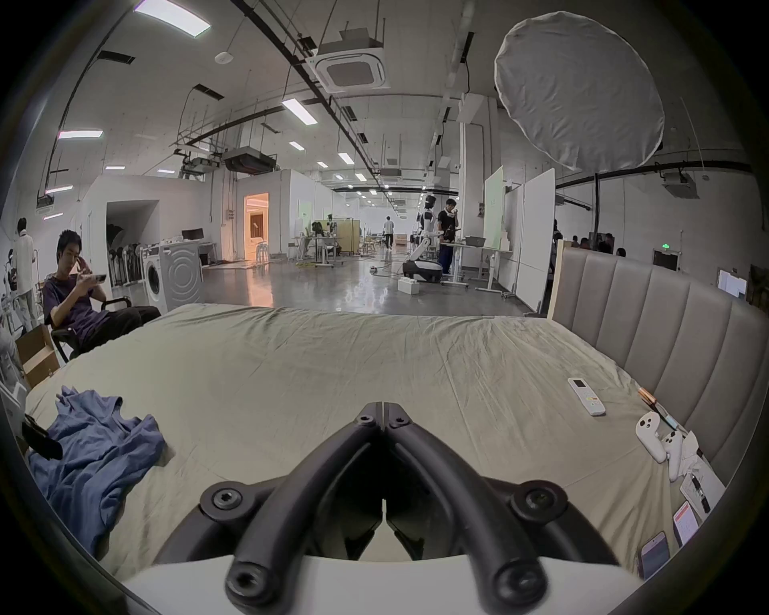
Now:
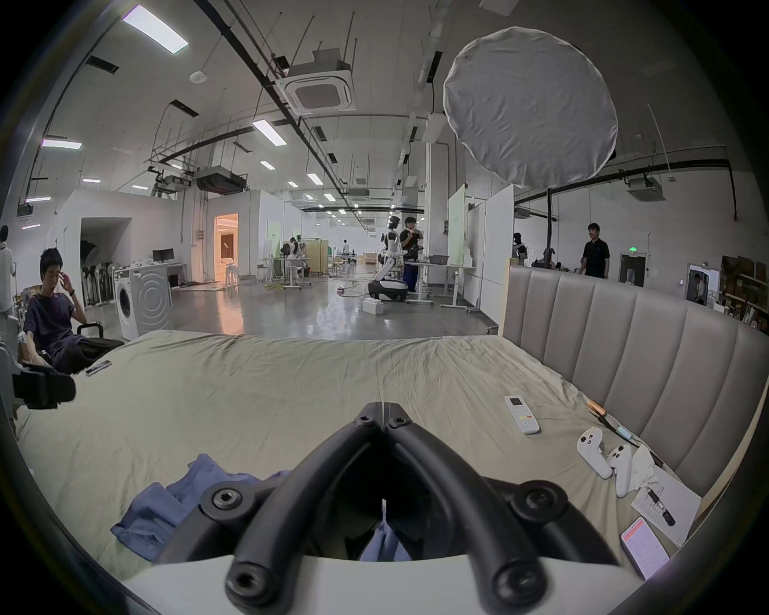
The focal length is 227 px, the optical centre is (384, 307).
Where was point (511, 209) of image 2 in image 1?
[552, 193]
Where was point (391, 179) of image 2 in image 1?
[424, 160]
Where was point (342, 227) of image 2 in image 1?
[372, 208]
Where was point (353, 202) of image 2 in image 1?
[384, 182]
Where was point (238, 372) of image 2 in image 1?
[284, 346]
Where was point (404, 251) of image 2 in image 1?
[440, 232]
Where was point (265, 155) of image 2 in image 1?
[295, 136]
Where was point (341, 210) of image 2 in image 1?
[372, 191]
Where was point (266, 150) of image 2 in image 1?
[296, 130]
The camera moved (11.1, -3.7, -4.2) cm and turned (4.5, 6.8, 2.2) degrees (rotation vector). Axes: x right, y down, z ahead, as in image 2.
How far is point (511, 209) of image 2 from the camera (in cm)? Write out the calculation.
Match in image 1: (552, 193)
Lens distortion: too large to triangulate
Depth ≈ 220.3 cm
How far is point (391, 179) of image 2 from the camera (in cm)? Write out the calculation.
Match in image 1: (424, 160)
Lens distortion: too large to triangulate
Depth ≈ 707.6 cm
